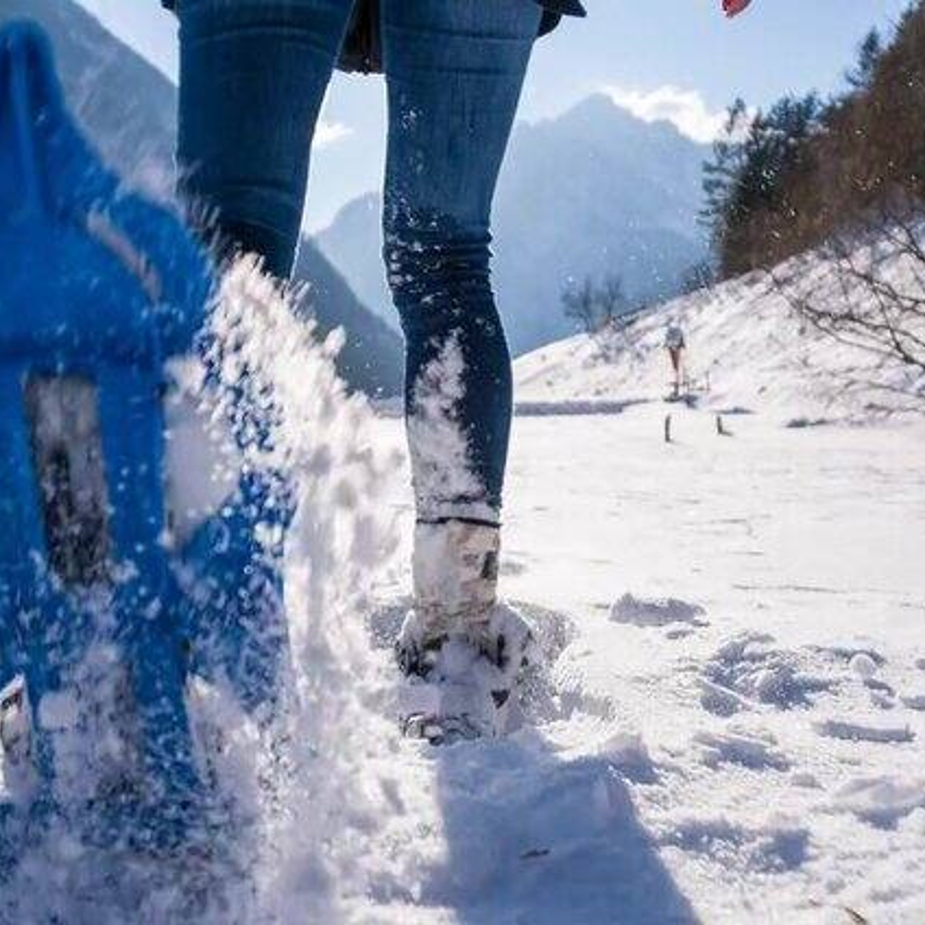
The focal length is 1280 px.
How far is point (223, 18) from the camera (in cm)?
175.7
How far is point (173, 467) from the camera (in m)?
1.534
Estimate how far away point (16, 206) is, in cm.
153.9
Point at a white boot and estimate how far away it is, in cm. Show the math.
Pixel: (461, 638)
Endpoints: (457, 522), (463, 738)
Span in the image = √((463 − 457)² + (738 − 522)²) = 216 px
Physical span ≈ 29.6 cm
Depth = focal length × physical span / span in the image = 1280 × 29.6 / 216 = 175.4 cm
